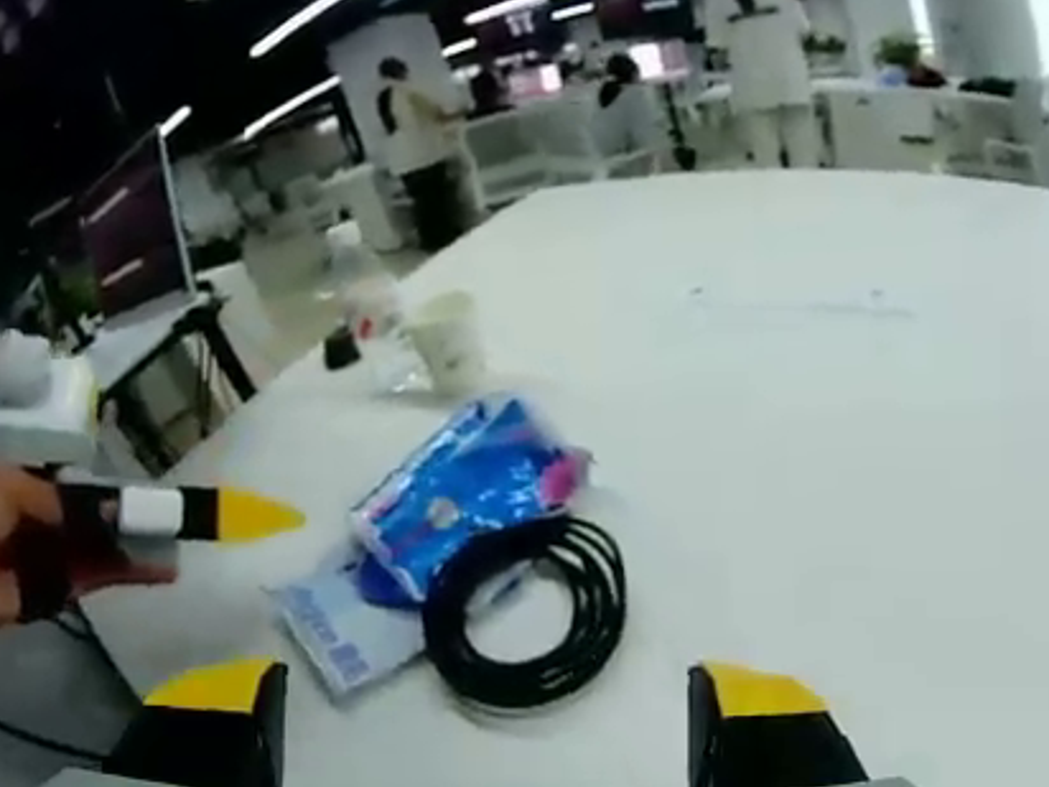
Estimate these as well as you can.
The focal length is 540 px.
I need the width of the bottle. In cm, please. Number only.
6.0
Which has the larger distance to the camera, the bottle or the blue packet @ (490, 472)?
bottle
